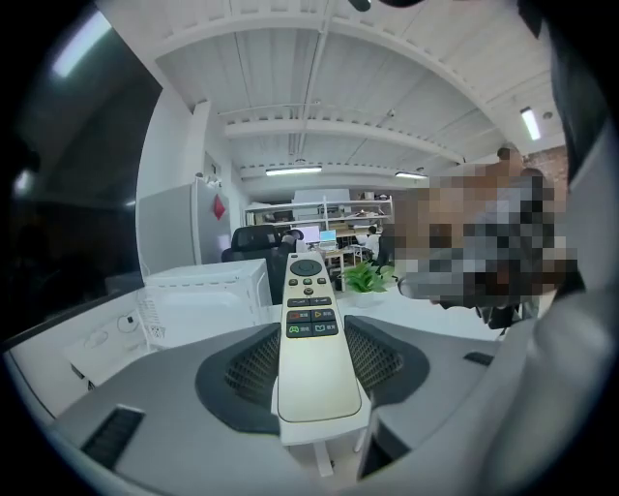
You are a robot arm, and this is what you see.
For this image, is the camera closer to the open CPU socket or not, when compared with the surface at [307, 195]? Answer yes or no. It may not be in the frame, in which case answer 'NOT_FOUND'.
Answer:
NOT_FOUND
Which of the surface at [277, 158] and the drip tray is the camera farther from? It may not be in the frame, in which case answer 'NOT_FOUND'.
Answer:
NOT_FOUND
What is the Euclidean distance between the surface at [394, 287] and the remote at [312, 340] (centimeters)? A rough figure will do. It may not be in the frame, in which case answer 'NOT_FOUND'.
Answer:
90
How far is the surface at [382, 142] from me, looking through this camera (centimeters)? A rough figure will do.
Answer:
254
